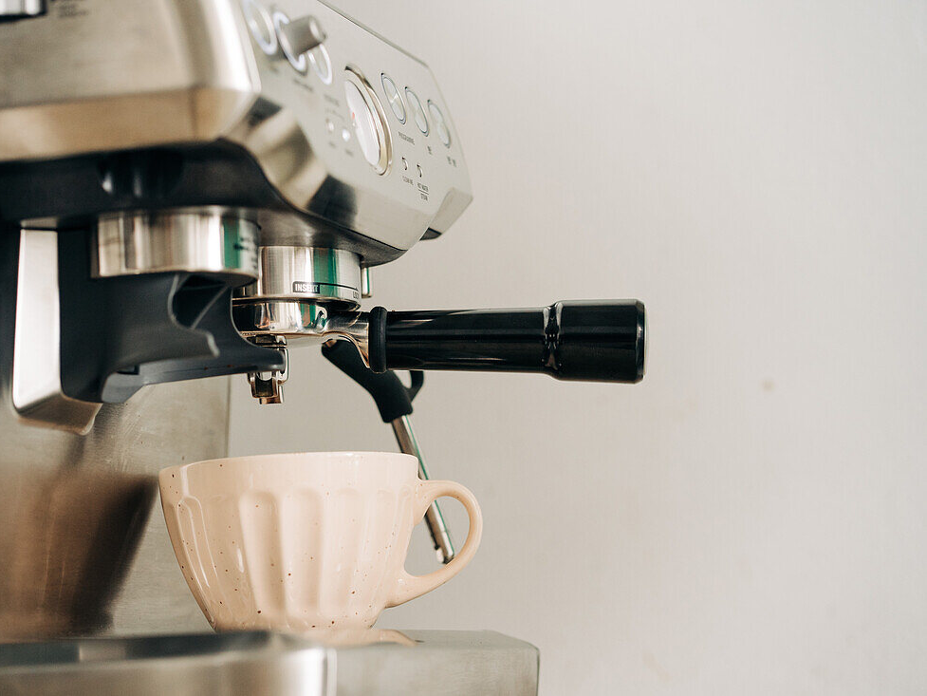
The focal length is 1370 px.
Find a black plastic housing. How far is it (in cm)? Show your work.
Position in the image: (516, 340)
Opposite edges: (370, 340), (643, 340)
Size in the image = 643 - 370 = 273 px
Real size ≈ 11.8 cm
Distance from the camera = focal length * real size / size in the image = 1370 * 11.8 / 273 = 59.2 cm
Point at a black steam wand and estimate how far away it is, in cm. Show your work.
Position in the image: (397, 418)
Opposite edges: (344, 341), (455, 554)
Size in the image = sqrt((455 - 344)^2 + (554 - 341)^2) = 240 px
Real size ≈ 12.8 cm
Distance from the camera = focal length * real size / size in the image = 1370 * 12.8 / 240 = 73.1 cm
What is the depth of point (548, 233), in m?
0.92
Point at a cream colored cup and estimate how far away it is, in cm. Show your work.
Position in the image: (303, 536)
Opposite edges: (172, 539), (478, 533)
Size in the image = sqrt((478 - 172)^2 + (539 - 533)^2) = 306 px
Real size ≈ 13.3 cm
Distance from the camera = focal length * real size / size in the image = 1370 * 13.3 / 306 = 59.5 cm
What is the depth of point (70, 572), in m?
0.61
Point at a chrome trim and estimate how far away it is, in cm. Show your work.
Position in the image: (177, 243)
Opposite edges: (99, 241), (255, 243)
Size in the image = sqrt((255 - 99)^2 + (243 - 241)^2) = 156 px
Real size ≈ 6.2 cm
Distance from the camera = focal length * real size / size in the image = 1370 * 6.2 / 156 = 54.4 cm
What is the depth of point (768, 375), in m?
0.87
